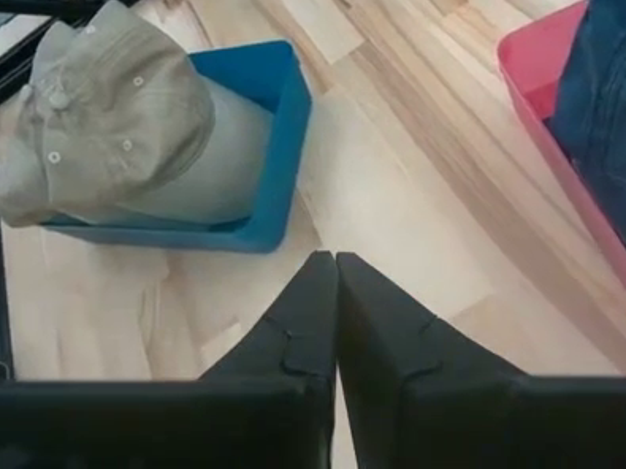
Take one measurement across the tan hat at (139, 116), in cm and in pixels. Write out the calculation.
True size ≈ 16.8 cm
Edge pixels: (115, 223), (159, 31)
Size in the image = √((159 − 115)² + (223 − 31)²) = 197 px
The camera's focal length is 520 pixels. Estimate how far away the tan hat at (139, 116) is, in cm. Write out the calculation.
Depth = focal length × true size / size in the image = 520 × 16.8 / 197 = 44.3 cm
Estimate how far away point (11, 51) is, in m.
0.761
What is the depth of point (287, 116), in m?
0.439
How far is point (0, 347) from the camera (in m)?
0.523
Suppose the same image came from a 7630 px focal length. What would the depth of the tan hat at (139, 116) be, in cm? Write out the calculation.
Depth = focal length × true size / size in the image = 7630 × 16.8 / 197 = 650.7 cm
